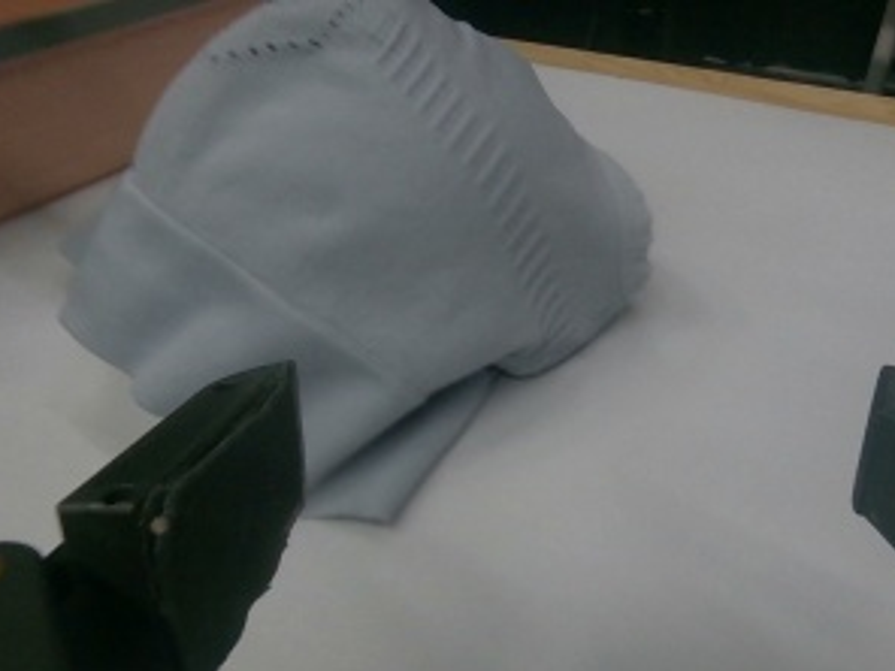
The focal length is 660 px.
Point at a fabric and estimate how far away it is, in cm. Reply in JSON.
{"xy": [370, 222], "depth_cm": 18.6}
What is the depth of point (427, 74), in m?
0.187
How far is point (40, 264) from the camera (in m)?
0.319
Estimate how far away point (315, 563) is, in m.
0.189
